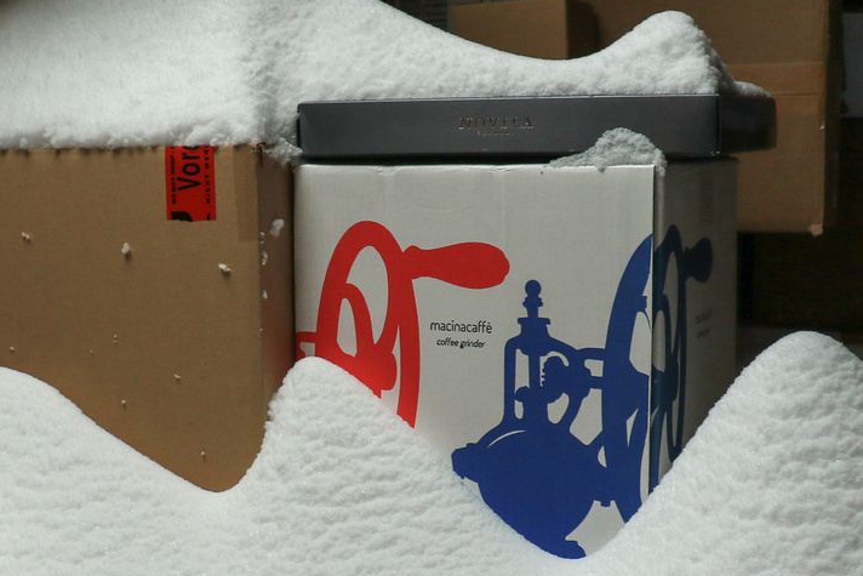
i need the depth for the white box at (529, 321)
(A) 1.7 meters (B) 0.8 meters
(A) 1.7 meters
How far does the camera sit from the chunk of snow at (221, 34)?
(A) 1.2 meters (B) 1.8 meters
(B) 1.8 meters
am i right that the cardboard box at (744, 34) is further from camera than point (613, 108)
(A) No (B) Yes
(B) Yes
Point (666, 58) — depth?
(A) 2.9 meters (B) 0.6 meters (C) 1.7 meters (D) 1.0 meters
(C) 1.7 meters
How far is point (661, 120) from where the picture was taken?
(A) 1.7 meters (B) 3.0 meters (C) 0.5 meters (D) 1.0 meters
(A) 1.7 meters
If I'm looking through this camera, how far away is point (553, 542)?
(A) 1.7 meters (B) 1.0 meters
(A) 1.7 meters
